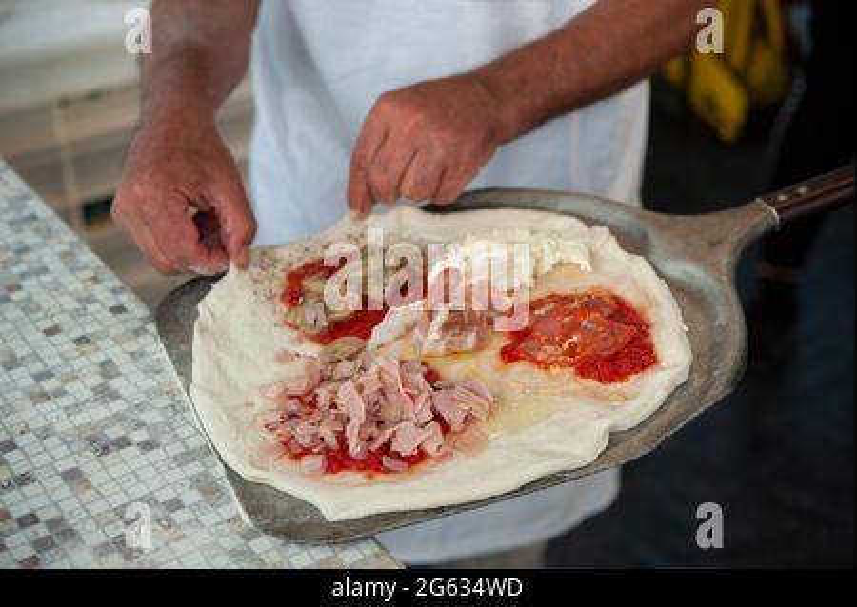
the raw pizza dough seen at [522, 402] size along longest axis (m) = 0.315
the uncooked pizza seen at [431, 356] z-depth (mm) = 1085
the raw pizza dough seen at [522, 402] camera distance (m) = 1.048
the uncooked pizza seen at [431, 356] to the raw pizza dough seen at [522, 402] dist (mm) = 75
